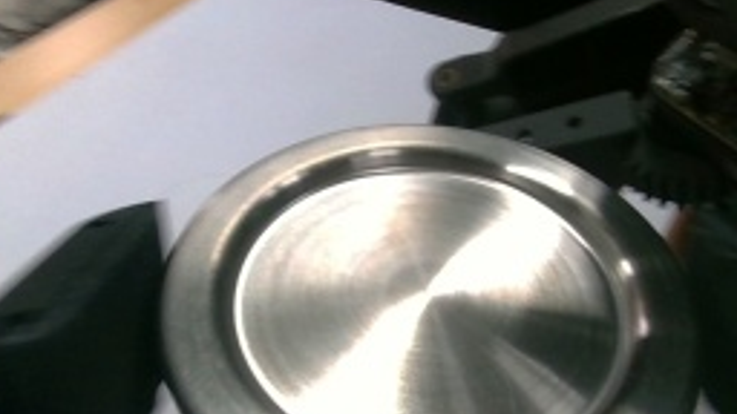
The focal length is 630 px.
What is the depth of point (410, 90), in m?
0.407
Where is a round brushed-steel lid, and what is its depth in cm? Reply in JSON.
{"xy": [430, 334], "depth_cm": 8.0}
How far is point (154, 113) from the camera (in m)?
0.392
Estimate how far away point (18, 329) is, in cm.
7.0
